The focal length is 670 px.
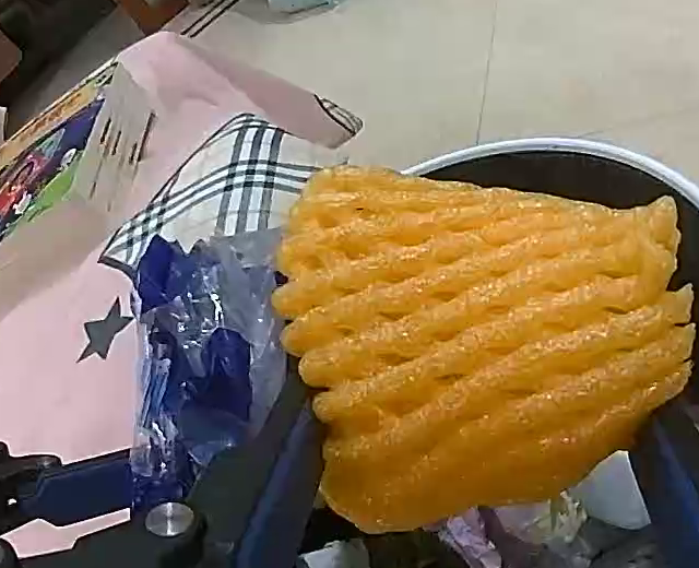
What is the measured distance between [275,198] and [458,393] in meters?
0.31

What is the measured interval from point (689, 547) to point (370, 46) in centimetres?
157.2

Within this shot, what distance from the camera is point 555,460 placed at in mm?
97

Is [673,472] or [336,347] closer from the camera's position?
[673,472]

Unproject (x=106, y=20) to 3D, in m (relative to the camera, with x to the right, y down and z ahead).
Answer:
(-1.446, -1.447, 3.471)

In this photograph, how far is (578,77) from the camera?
1.07 meters

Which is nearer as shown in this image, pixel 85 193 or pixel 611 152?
pixel 611 152

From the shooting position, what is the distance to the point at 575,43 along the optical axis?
1.13m

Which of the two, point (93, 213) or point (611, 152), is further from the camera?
point (93, 213)

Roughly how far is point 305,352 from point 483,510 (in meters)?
0.12

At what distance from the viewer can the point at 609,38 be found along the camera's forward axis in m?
1.08

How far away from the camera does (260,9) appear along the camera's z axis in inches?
83.67

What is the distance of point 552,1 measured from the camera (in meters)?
1.25

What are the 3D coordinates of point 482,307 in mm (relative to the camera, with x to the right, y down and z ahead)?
(20, 4, 103)

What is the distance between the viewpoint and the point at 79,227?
44.9 centimetres

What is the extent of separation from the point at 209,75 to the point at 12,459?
1.738ft

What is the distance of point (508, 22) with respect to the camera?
1.29 m

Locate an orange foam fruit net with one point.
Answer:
(489, 330)
